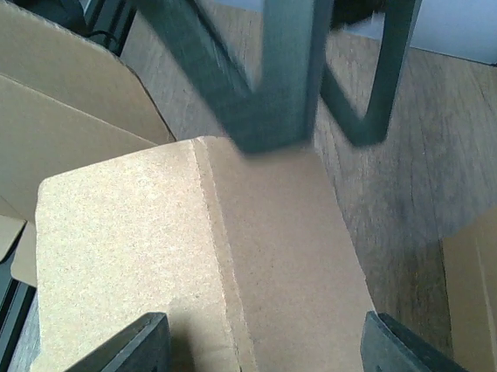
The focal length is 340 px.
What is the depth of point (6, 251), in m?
0.352
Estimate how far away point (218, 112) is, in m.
0.073
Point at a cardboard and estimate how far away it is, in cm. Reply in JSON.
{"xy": [224, 242], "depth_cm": 10.5}
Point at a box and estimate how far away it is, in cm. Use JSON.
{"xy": [493, 259], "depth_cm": 36.7}
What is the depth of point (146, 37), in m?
0.512
